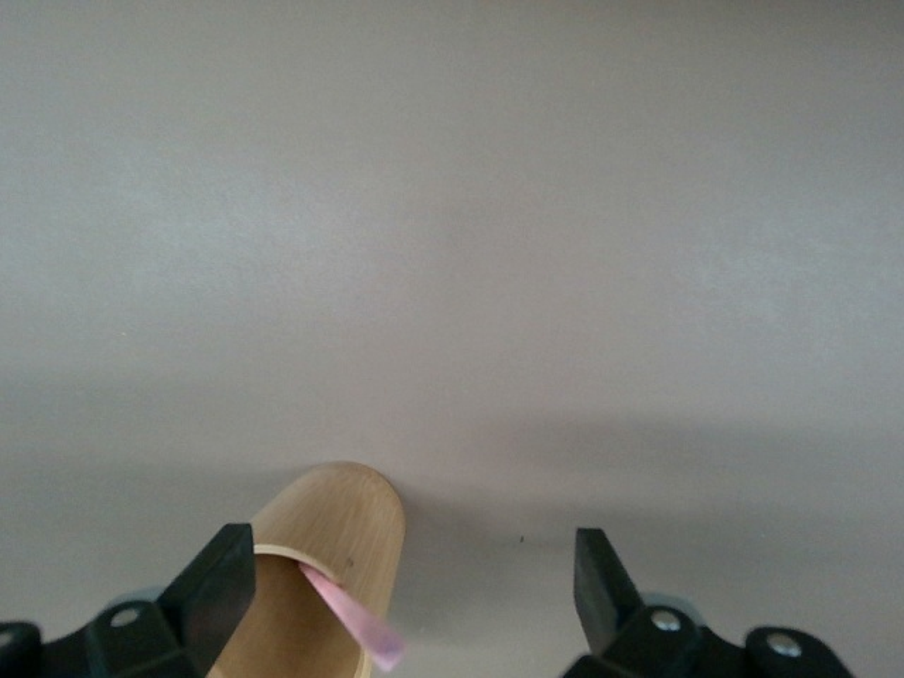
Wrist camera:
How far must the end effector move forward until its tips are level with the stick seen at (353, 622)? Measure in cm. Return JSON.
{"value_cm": 3.7}

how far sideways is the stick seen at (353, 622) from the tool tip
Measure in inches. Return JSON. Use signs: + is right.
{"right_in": -1.1}

